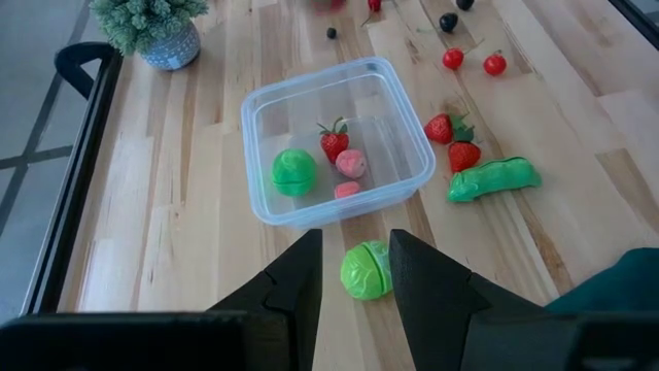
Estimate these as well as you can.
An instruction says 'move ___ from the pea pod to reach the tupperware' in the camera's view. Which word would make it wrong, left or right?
right
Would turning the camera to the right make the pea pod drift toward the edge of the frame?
no
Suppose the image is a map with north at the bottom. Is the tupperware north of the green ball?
no
